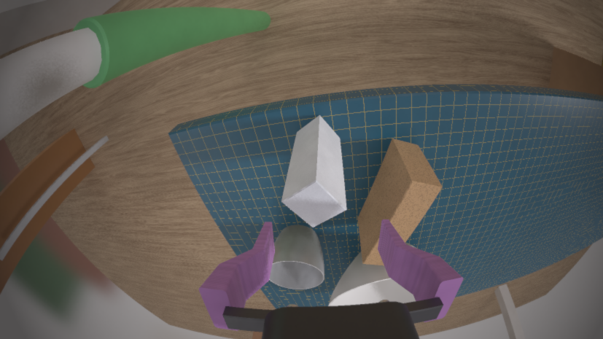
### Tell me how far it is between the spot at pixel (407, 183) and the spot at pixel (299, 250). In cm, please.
15.7

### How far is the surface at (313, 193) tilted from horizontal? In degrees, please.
0

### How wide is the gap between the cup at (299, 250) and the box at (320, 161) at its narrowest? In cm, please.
10.8

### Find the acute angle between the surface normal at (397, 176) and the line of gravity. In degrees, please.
90

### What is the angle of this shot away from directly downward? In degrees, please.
36

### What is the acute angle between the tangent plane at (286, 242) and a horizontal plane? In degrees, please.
82

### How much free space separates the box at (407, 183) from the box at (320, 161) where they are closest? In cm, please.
5.4

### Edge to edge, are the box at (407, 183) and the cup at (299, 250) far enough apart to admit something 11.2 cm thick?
No.

